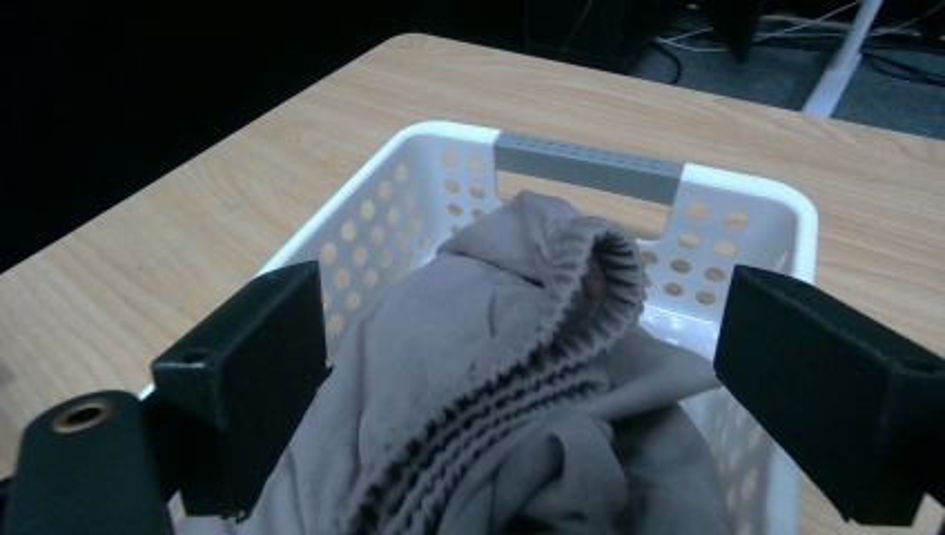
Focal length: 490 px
Is the width of the grey handle smaller than 4 centimeters? (Y/N)
Y.
Given the grey handle, is the basket located at (424, 188) left or right of it in the image?
Left.
With the cloth located at (500, 362) as the reference, is the basket located at (424, 188) down or up on screen?
Up.
Using the cloth located at (500, 362) as the anchor, which vertical direction in the image is the grey handle? Answer up or down.
Up.
If the robot picked up the cloth located at (500, 362) and set it down at the grey handle, would the object move farther from the camera or closer to the camera?
Farther.
